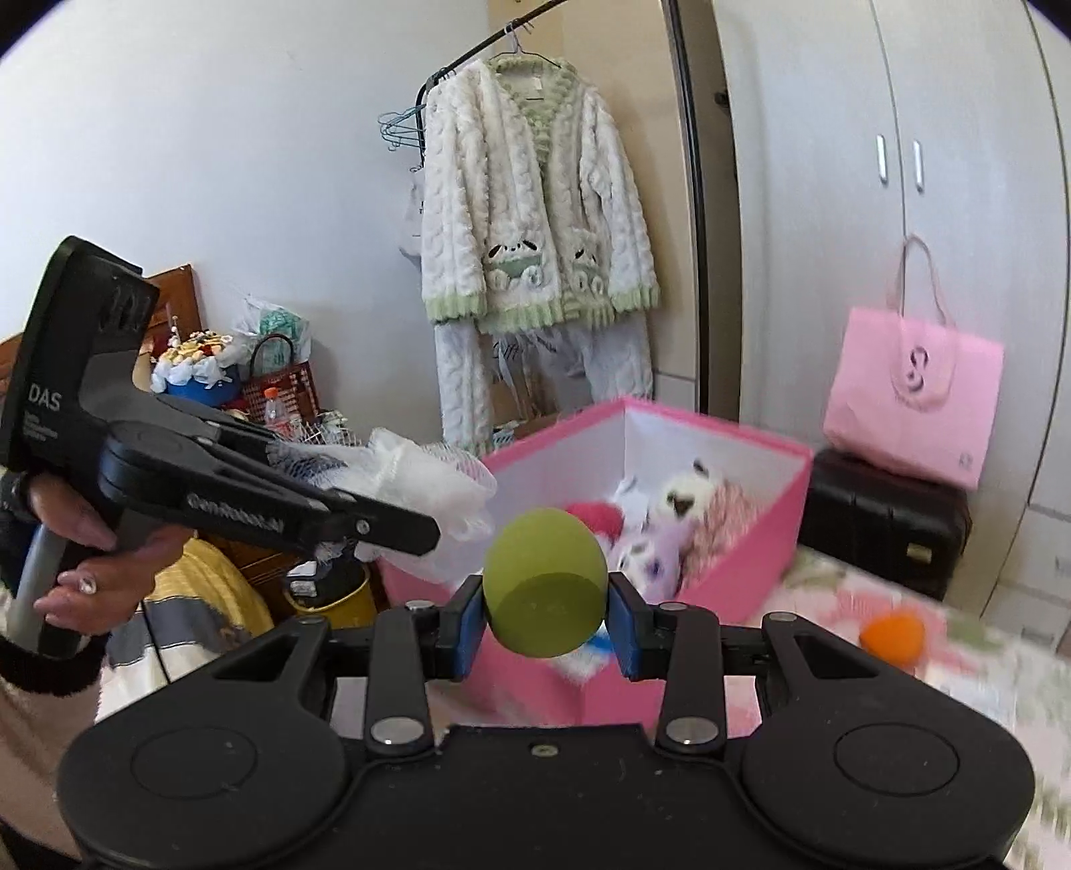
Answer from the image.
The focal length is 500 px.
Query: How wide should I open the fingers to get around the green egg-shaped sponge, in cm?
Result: 3.3 cm
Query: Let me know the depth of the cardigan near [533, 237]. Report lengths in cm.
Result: 95.7 cm
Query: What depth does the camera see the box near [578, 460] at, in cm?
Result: 47.0 cm
